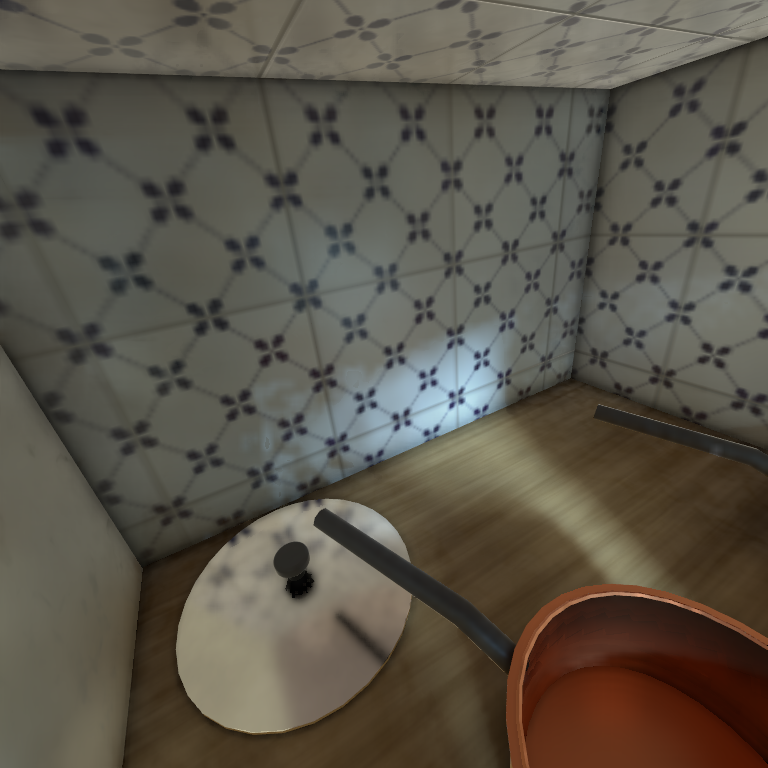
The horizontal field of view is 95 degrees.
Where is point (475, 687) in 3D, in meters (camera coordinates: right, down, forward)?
(0.069, 0.229, 0.266)

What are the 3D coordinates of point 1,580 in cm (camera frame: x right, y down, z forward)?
(-22.0, 11.3, 20.2)

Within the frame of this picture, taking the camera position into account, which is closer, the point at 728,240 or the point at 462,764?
the point at 462,764

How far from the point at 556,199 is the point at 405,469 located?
0.44 meters

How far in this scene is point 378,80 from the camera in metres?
0.34

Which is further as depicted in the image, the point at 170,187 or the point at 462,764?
the point at 170,187

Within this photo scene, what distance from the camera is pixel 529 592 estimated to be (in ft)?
1.06

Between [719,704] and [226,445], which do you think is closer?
[719,704]

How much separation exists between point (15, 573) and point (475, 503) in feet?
1.30

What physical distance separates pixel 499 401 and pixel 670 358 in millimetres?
248

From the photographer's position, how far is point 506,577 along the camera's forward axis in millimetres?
339

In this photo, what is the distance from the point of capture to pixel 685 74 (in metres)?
0.41

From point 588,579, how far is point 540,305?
15.48 inches

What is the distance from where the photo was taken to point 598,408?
0.39 metres

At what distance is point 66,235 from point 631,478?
620 mm

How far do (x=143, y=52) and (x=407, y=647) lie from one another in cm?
48.1

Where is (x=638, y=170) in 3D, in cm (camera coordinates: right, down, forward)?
(34.8, -29.2, 48.1)

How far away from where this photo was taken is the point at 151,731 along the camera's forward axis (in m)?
0.26

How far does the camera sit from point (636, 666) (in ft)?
0.86

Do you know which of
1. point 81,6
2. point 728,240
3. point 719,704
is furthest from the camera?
point 728,240

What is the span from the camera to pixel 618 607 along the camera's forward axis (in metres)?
0.24

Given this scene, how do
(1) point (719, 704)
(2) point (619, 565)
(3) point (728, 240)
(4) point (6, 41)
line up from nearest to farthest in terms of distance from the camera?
(4) point (6, 41)
(1) point (719, 704)
(2) point (619, 565)
(3) point (728, 240)

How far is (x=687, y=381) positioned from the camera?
0.51 metres
